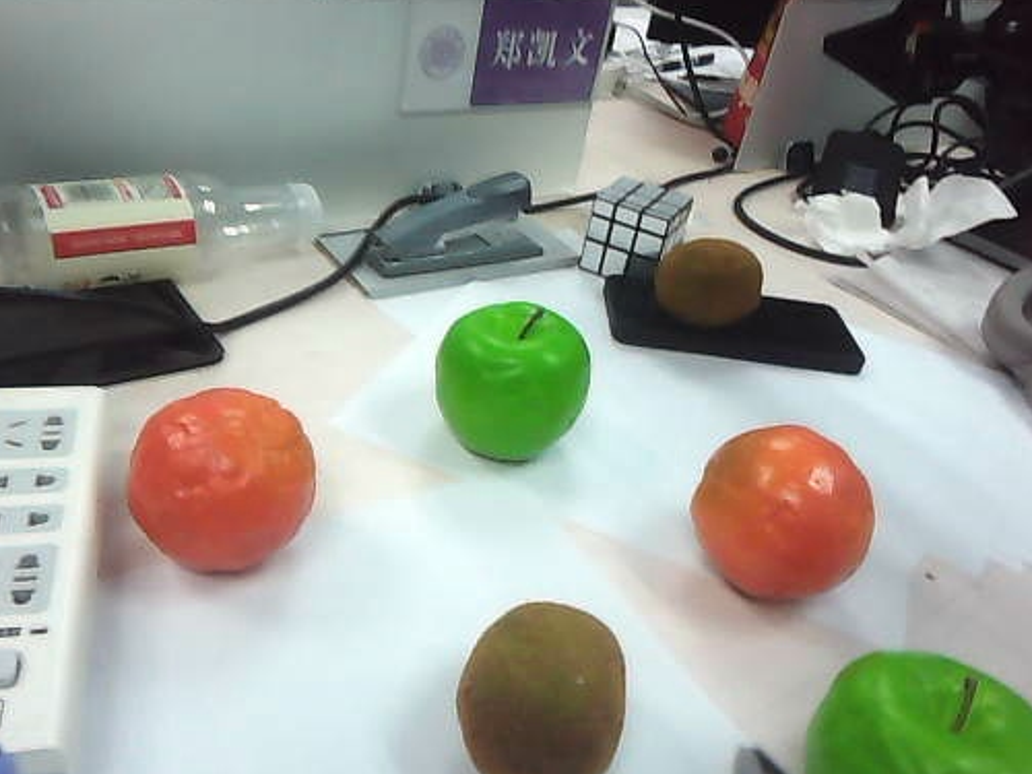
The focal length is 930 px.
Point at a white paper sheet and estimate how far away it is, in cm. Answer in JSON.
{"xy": [271, 723], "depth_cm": 34.2}
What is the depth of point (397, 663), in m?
0.372
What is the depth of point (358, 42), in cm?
62.5
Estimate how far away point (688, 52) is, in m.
1.048
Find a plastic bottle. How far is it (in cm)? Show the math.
Position in the image: (180, 223)
Edge pixels: (151, 173), (158, 278)
Span in pixels = sqrt((158 - 151)^2 + (278 - 173)^2) = 105 px
Actual span ≈ 6.2 cm
Depth = focal length * actual span / span in pixels = 930 * 6.2 / 105 = 54.9 cm
